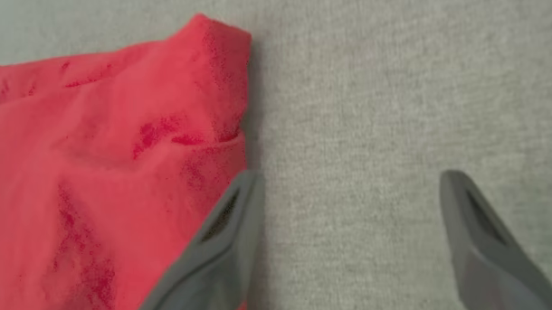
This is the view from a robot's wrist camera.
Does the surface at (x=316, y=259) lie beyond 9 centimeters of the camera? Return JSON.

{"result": true}

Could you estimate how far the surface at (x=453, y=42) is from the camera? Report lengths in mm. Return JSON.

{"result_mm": 141}

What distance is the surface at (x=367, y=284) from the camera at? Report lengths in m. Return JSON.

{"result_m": 0.148}

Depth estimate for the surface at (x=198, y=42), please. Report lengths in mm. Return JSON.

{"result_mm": 184}

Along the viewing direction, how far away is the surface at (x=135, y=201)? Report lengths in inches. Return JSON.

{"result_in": 7.4}

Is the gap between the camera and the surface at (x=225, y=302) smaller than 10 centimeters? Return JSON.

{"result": true}

